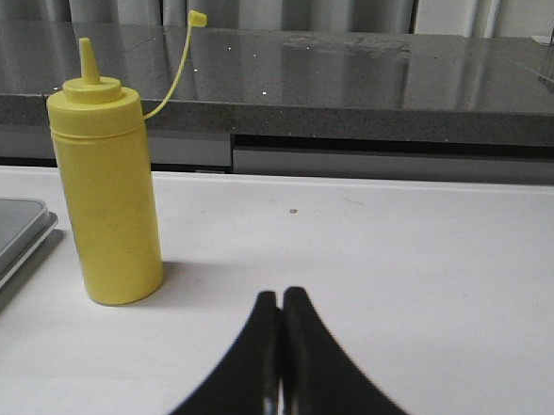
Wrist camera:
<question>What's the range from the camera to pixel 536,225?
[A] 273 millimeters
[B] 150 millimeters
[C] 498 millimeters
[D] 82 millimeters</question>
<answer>[C]</answer>
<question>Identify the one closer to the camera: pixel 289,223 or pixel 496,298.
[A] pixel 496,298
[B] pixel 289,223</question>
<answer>[A]</answer>
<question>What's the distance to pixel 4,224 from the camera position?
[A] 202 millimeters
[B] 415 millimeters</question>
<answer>[B]</answer>
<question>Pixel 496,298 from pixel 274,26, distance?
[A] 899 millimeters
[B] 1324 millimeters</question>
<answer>[A]</answer>
